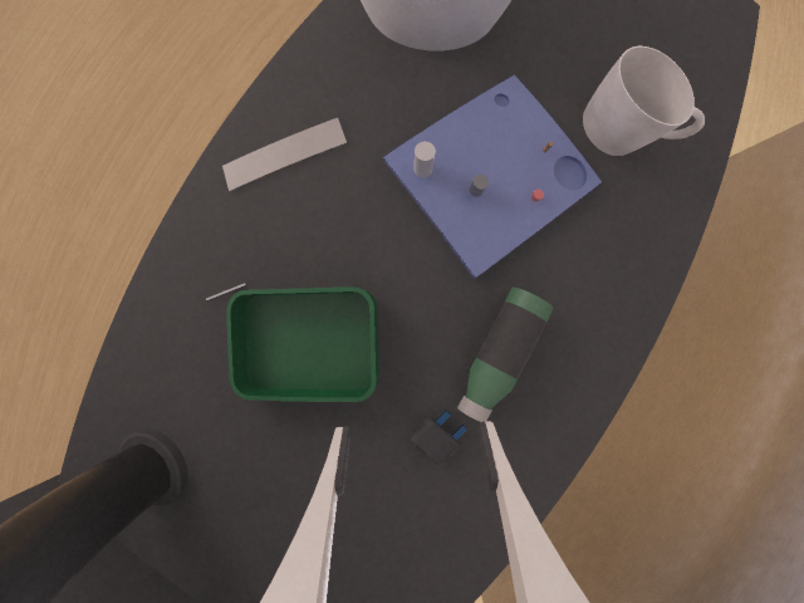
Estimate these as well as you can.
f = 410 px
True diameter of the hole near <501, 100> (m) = 0.016 m
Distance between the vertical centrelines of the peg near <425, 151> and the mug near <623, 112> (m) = 0.223 m
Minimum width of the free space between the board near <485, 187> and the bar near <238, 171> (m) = 0.043 m
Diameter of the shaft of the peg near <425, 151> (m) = 0.018 m
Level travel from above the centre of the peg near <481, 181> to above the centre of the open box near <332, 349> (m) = 0.219 m
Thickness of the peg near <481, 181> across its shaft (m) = 0.014 m
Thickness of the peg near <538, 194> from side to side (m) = 0.010 m
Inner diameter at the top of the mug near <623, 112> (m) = 0.082 m
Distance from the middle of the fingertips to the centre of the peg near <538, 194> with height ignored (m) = 0.192 m
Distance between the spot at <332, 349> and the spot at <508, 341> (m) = 0.165 m
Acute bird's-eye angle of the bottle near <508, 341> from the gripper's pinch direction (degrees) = 60 degrees
